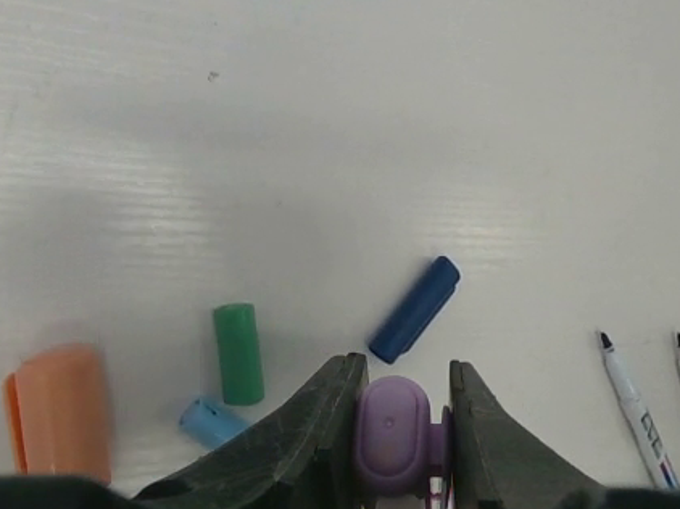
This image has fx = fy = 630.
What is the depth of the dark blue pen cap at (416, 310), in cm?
22.1
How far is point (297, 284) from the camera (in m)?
0.207
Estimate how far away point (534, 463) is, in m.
0.084
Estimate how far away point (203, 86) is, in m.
0.188
